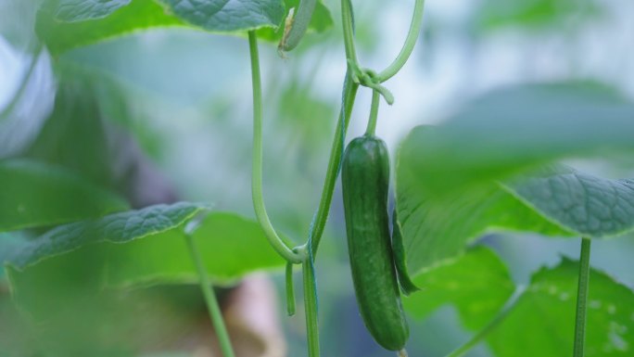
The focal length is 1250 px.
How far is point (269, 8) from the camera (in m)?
0.733
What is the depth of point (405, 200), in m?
0.743
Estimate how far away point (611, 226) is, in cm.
72.7
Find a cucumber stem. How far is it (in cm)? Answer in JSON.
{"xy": [373, 113], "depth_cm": 72.8}
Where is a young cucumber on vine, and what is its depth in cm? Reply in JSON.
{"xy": [373, 236], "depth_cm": 72.5}
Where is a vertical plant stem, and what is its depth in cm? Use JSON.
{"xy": [258, 160], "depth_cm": 75.4}
